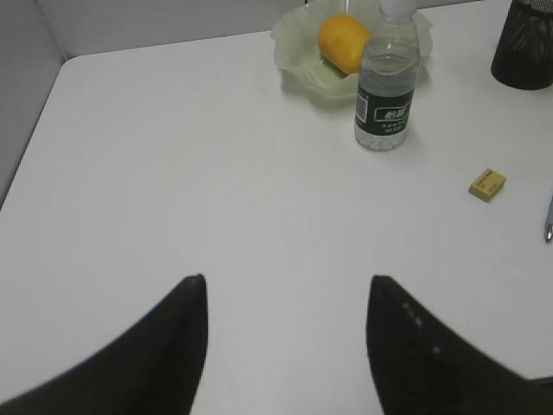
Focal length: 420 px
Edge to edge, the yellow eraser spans 2 cm.
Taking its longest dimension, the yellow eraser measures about 3 cm.
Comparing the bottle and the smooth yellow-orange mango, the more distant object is the smooth yellow-orange mango.
